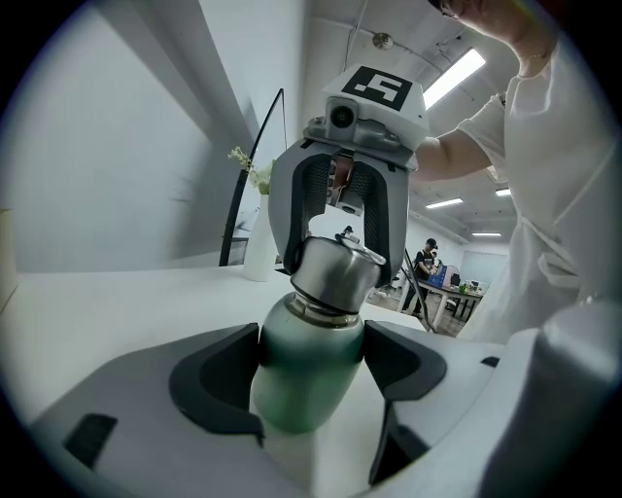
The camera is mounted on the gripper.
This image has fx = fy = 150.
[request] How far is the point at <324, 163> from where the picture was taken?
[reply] 11.4 centimetres
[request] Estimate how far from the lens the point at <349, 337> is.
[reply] 8.5 centimetres
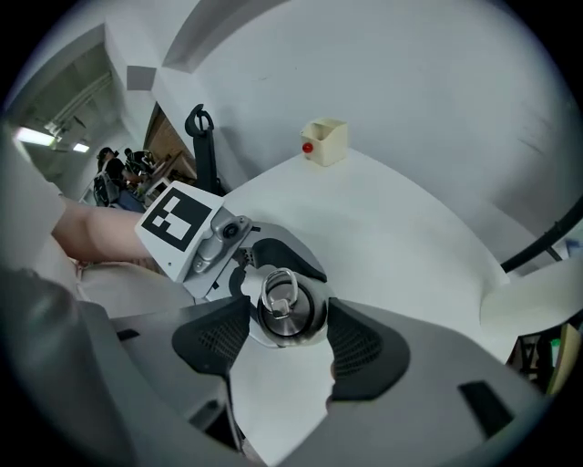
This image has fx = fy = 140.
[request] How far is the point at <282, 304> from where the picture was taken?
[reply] 8.8 centimetres
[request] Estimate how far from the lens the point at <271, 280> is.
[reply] 9.8 centimetres
